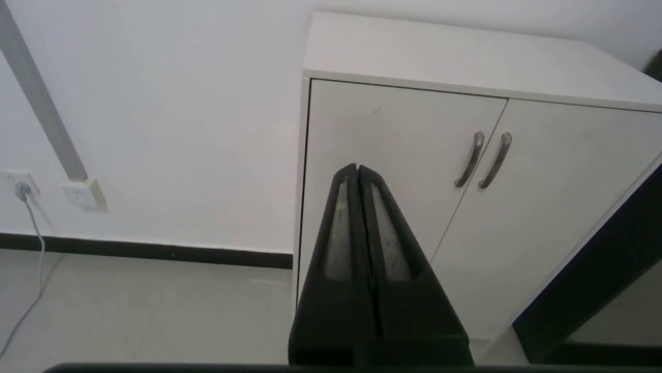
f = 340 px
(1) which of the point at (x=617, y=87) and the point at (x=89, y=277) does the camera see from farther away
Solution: The point at (x=89, y=277)
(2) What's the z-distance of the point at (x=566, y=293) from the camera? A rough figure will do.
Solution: ~76 centimetres
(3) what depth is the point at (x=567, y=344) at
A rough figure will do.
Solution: ~78 centimetres
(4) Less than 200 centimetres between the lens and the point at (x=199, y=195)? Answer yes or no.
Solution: Yes
